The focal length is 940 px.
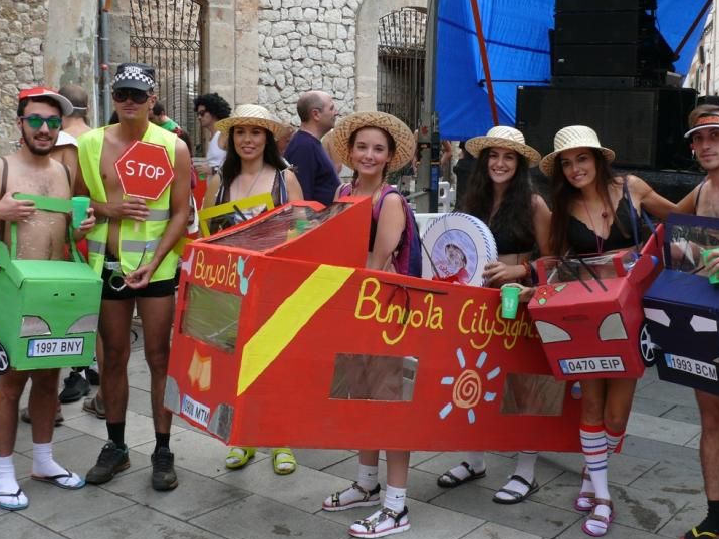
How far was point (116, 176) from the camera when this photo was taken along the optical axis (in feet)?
14.8

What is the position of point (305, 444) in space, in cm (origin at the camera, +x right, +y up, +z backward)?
(-21, -68, -370)

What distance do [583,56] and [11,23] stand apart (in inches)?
265

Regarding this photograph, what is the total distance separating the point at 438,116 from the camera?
32.7ft

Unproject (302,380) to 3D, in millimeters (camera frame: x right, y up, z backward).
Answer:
(-218, -429, -3634)

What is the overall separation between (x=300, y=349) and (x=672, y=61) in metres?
6.58

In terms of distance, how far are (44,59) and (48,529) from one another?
8.43 metres

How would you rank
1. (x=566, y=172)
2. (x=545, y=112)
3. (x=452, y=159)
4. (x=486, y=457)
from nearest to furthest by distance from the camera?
(x=566, y=172), (x=486, y=457), (x=545, y=112), (x=452, y=159)

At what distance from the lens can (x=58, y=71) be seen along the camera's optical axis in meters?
11.2

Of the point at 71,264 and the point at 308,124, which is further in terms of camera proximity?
the point at 308,124

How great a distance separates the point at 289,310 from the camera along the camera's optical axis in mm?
3533

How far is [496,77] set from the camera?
9.93 metres

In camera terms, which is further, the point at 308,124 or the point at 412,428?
the point at 308,124

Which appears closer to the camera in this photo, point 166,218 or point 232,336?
point 232,336

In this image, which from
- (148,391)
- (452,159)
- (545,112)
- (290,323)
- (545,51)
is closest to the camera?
(290,323)

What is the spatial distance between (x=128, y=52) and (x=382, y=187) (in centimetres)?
1050

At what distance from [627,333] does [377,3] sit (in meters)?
13.8

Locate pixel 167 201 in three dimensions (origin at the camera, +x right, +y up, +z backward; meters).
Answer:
(-0.93, 0.33, -4.60)

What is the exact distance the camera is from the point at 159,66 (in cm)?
1470

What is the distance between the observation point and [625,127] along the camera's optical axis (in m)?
8.05

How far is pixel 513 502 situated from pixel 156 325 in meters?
1.92

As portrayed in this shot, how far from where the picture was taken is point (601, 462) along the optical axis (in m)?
4.21

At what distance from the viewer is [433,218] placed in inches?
191
